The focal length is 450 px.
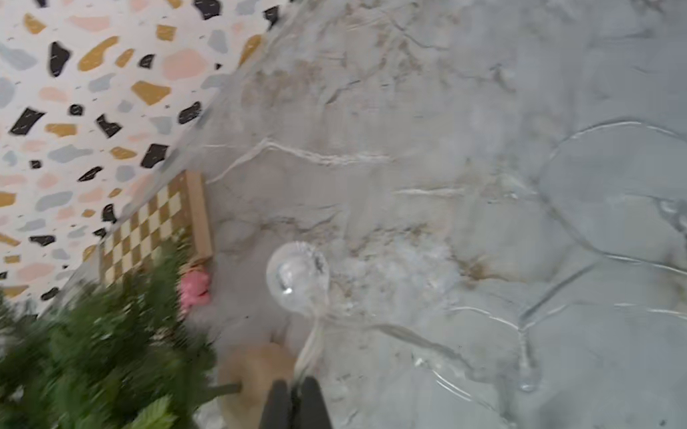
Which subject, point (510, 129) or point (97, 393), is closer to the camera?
point (97, 393)

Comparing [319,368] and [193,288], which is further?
[193,288]

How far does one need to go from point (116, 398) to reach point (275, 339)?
26.1 centimetres

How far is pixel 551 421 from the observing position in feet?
1.14

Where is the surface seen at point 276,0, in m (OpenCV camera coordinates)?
(-0.094, -0.276, 0.581)

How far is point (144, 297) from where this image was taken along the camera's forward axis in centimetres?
30.8

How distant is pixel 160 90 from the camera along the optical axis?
615 mm

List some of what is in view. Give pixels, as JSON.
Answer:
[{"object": "lights", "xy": [297, 283]}]

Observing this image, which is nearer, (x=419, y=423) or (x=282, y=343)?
(x=419, y=423)

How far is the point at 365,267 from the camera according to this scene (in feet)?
1.48

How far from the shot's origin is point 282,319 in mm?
503

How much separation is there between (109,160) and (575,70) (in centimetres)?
63.7

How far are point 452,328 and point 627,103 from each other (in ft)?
0.67

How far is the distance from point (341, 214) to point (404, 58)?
16.3 cm

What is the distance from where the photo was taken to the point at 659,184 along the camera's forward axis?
32.3cm

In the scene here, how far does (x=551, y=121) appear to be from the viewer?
366 millimetres

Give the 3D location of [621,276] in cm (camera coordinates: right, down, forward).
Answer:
(18.2, 3.5, 33.0)

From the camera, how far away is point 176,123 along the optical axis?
676 millimetres
